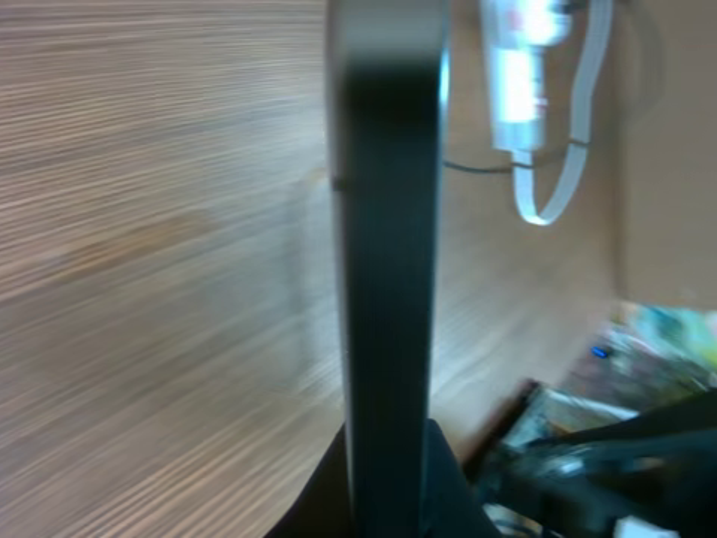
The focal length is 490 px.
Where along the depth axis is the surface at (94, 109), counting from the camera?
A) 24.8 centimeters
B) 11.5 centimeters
A
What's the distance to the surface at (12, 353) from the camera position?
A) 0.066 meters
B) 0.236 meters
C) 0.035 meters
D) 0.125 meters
B
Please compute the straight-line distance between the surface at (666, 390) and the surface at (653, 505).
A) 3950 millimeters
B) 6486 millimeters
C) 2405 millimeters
C
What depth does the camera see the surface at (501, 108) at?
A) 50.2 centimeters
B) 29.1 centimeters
A
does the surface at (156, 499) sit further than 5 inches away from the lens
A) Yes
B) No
A
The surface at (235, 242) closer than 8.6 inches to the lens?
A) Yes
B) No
B
